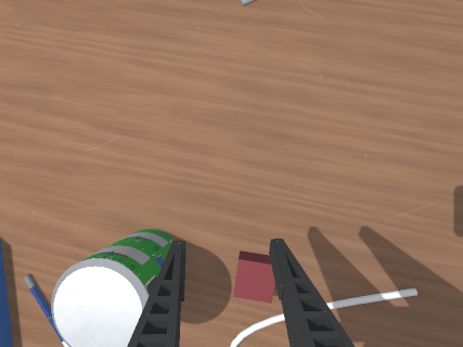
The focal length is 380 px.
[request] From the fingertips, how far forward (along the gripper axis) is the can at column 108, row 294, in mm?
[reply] The can at column 108, row 294 is 44 mm ahead.
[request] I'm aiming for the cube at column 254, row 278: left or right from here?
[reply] That's right.
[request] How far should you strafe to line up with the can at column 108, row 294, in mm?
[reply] It's 68 mm left.
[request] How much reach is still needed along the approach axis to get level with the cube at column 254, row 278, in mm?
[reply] Close to 103 mm.
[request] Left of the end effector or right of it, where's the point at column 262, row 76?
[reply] Going by the photo, right.
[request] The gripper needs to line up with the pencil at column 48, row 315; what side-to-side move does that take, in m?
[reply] My estimate is 0.159 m left.
